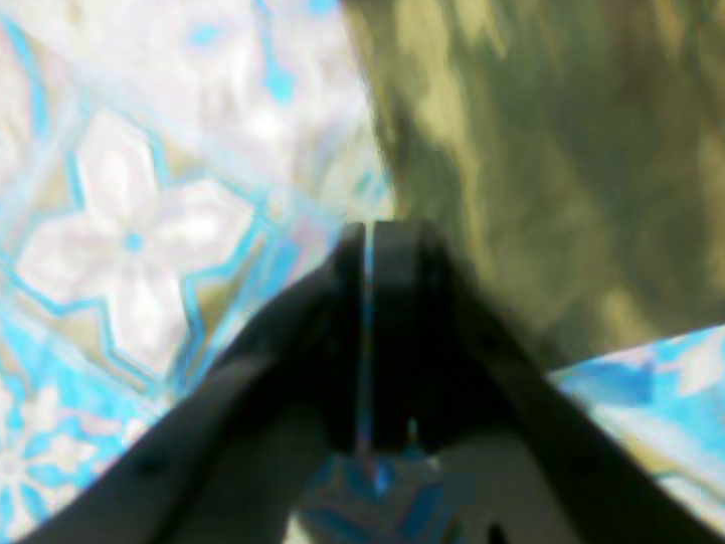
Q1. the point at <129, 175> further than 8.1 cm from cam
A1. Yes.

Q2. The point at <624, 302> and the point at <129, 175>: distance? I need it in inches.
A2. 6.7 in.

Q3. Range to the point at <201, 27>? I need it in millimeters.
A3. 192 mm.

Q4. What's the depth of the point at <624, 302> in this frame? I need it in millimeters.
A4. 167 mm.

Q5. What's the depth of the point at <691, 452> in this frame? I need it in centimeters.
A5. 16.3 cm.

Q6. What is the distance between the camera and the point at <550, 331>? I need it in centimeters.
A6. 17.0 cm.

